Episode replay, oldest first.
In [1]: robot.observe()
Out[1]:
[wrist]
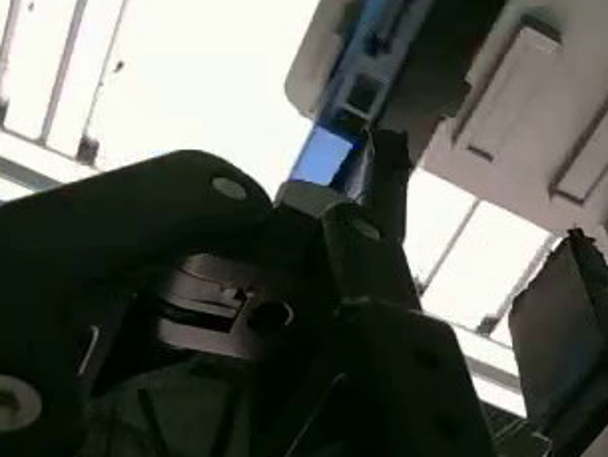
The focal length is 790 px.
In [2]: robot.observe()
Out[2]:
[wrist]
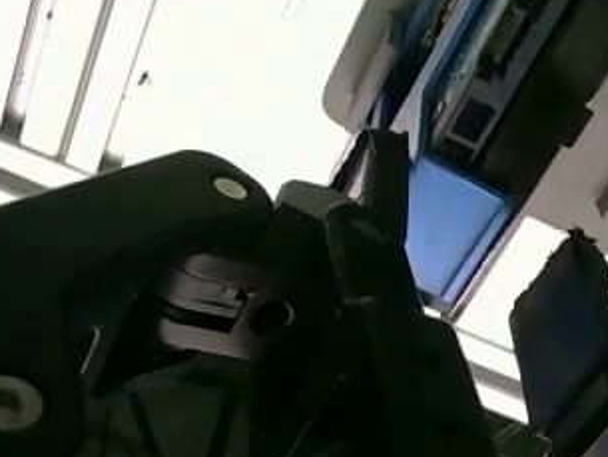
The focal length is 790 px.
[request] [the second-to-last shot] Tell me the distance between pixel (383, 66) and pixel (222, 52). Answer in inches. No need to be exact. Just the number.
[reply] 7
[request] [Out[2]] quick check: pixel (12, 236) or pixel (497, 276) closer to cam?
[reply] pixel (12, 236)
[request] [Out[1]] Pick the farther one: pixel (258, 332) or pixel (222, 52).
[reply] pixel (222, 52)
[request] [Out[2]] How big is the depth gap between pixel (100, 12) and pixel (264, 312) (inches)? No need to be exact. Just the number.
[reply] 8
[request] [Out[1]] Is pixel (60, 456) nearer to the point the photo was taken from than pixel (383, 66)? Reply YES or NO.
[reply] YES.
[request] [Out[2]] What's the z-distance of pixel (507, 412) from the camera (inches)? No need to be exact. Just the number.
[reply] 15
